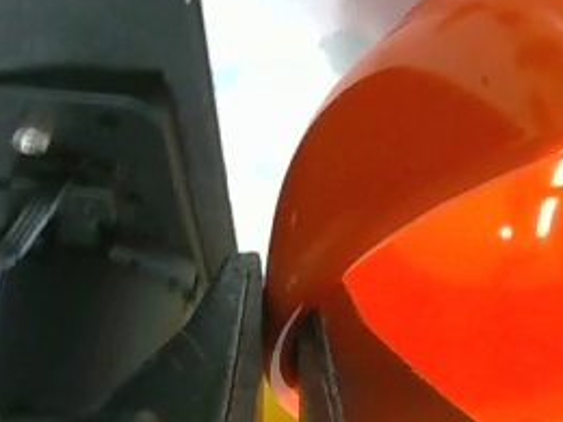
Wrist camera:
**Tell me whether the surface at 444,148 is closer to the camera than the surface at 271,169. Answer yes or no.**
Yes.

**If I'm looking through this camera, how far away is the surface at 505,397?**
Approx. 18.1cm.

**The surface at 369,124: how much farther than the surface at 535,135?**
Approx. 2.1cm.

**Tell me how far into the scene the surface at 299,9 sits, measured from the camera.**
Approx. 18.7cm.

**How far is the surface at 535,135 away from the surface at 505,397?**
Approx. 10.3cm.

